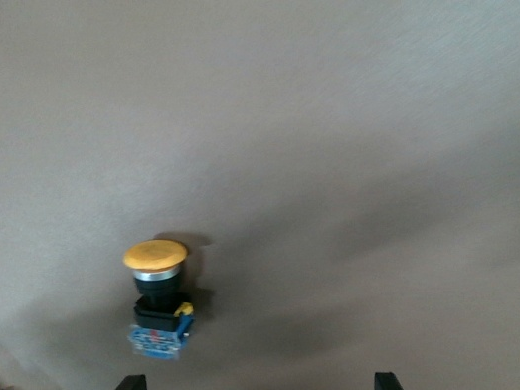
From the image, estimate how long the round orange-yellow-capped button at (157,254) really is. 3.7 centimeters
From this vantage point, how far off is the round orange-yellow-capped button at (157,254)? 24.2 centimeters
